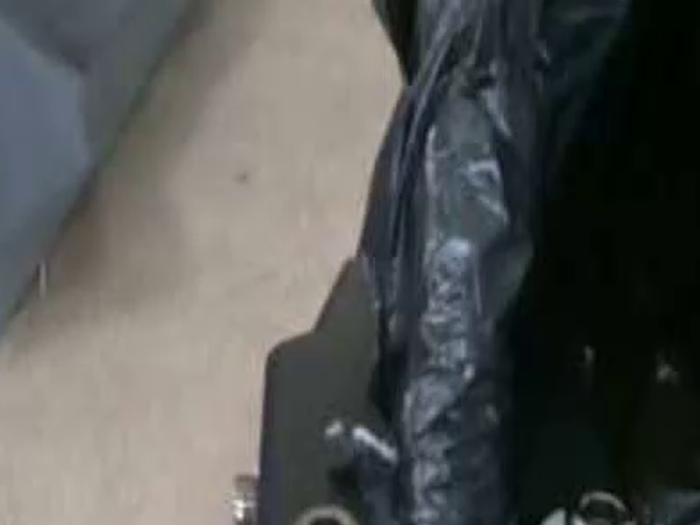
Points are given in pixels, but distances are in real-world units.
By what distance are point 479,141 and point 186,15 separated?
2.677ft

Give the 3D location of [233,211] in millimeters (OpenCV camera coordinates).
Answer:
(-96, -31, 722)

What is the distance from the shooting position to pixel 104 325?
0.664 metres

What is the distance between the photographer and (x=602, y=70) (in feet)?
0.422

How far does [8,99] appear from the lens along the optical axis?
1.692 ft

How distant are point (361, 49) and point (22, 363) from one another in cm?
37.4

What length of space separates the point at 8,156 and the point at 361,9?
420 millimetres

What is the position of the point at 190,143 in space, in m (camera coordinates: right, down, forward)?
(-0.141, -0.078, 0.775)

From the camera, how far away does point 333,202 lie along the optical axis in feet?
2.343

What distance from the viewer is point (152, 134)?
0.788 metres

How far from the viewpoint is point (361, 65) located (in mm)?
811

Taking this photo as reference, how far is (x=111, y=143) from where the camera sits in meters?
0.786

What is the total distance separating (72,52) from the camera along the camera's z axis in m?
0.617

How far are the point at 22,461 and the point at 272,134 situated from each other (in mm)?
302

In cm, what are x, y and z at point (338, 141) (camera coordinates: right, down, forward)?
(-1.0, -7.6, 75.3)

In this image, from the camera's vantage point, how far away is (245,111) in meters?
0.793
